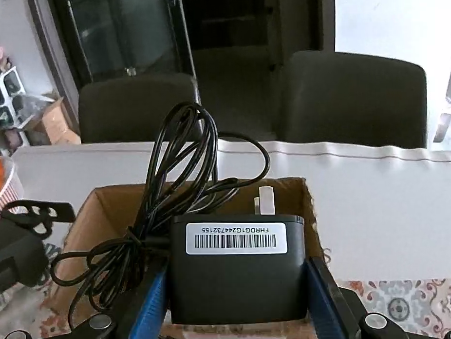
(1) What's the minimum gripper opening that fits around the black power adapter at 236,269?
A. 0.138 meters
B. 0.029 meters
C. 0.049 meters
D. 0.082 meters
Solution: C
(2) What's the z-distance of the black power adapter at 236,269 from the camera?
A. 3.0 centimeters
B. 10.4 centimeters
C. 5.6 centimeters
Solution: B
